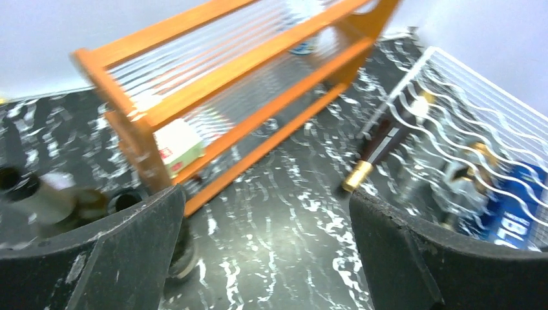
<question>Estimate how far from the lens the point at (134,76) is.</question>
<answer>It's about 26.7 cm away.</answer>
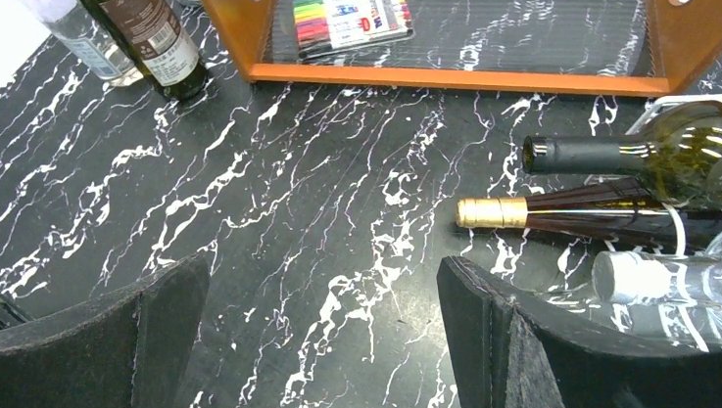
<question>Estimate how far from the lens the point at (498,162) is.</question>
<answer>It's about 47.1 cm away.</answer>
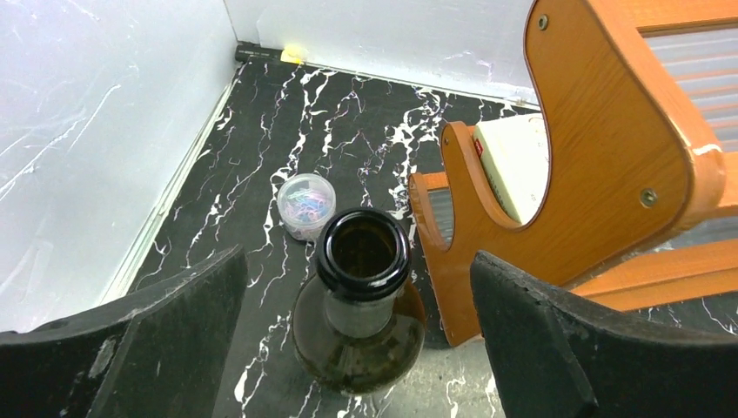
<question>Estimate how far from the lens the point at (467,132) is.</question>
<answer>It's about 27.2 cm away.</answer>
